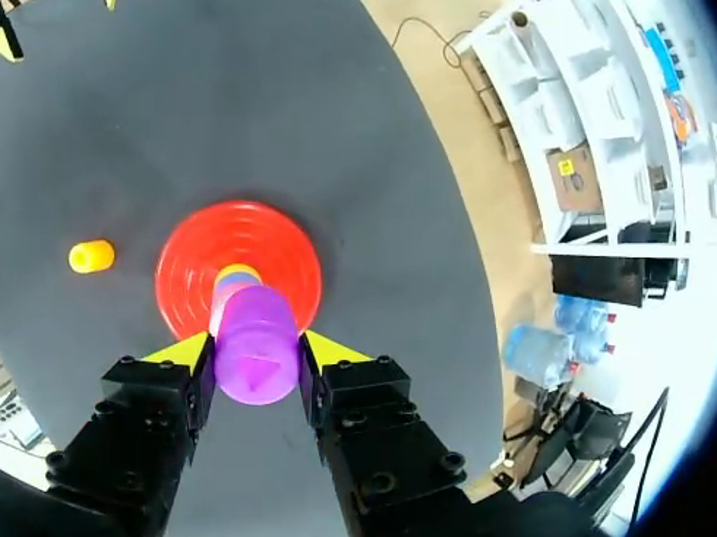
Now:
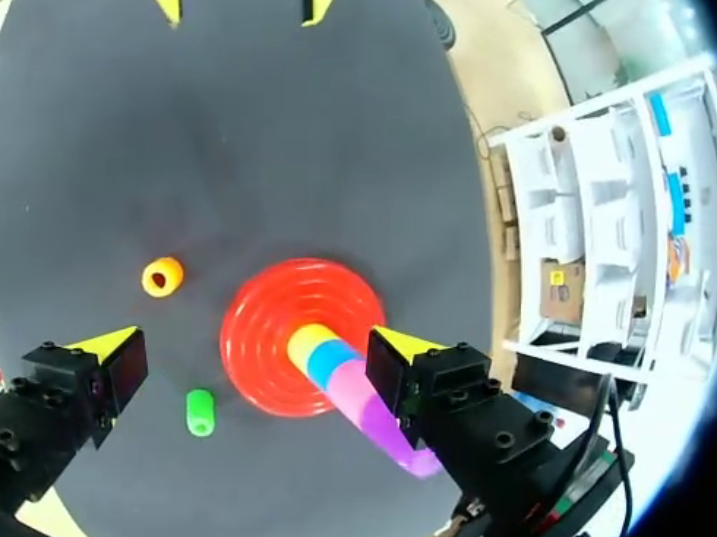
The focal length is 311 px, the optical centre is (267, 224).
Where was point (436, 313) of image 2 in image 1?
[385, 226]
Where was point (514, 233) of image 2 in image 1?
[509, 133]
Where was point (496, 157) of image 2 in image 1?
[468, 62]
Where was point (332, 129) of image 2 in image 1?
[212, 79]
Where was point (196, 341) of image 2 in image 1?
[142, 307]
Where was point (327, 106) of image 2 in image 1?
[203, 61]
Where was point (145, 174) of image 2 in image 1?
[68, 178]
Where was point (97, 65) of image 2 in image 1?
[16, 107]
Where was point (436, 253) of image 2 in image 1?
[363, 163]
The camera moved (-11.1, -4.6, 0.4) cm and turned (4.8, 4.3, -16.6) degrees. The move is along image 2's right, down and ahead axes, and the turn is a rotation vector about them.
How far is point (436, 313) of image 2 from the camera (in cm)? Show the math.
In image 1: (385, 226)
Lens distortion: too large to triangulate
Depth ~ 32.7 cm
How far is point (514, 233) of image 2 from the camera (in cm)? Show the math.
In image 1: (509, 133)
Lens distortion: too large to triangulate
Depth ~ 116.6 cm
